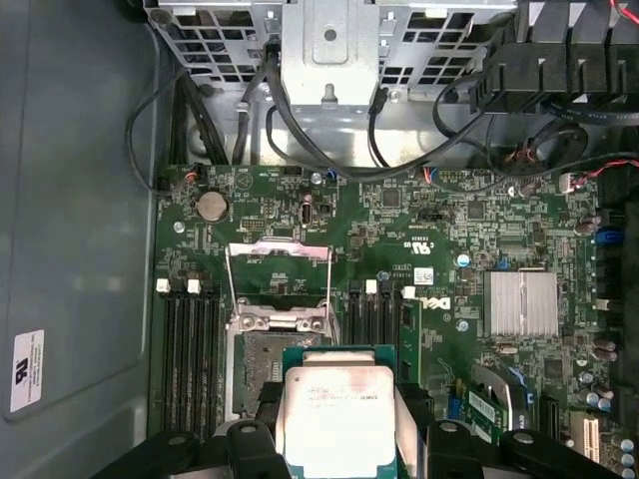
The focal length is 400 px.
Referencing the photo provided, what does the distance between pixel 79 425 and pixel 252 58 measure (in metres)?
0.231

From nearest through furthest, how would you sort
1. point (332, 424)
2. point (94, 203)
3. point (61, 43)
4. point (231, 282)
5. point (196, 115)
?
point (332, 424) → point (61, 43) → point (94, 203) → point (231, 282) → point (196, 115)

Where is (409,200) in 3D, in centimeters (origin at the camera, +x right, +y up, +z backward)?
(6.4, 3.0, -27.3)

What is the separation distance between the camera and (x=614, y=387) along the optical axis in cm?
25.6

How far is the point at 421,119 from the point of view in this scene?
0.290 m

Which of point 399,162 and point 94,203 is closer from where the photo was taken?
point 94,203

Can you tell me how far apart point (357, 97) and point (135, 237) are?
0.162 metres

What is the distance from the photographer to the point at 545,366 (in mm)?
262

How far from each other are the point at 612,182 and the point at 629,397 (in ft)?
0.454

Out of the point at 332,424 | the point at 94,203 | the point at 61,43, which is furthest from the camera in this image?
the point at 94,203

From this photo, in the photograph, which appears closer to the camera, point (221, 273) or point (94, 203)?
point (94, 203)

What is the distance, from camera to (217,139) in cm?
28.7

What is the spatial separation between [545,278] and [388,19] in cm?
18.7

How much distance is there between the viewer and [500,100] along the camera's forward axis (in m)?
0.212

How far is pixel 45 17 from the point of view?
16.6 cm

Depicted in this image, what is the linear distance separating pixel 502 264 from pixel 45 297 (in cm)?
26.0

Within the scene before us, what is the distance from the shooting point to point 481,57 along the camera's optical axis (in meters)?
0.245

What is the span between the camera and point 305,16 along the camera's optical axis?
197 millimetres

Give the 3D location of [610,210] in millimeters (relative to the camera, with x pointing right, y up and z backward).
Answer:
(194, 22, -258)

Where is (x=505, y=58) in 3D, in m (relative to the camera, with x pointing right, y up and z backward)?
(0.096, 0.095, -0.200)

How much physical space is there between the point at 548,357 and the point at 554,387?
2.0 centimetres

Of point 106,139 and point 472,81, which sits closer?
point 106,139

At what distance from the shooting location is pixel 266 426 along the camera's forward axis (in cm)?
10.9
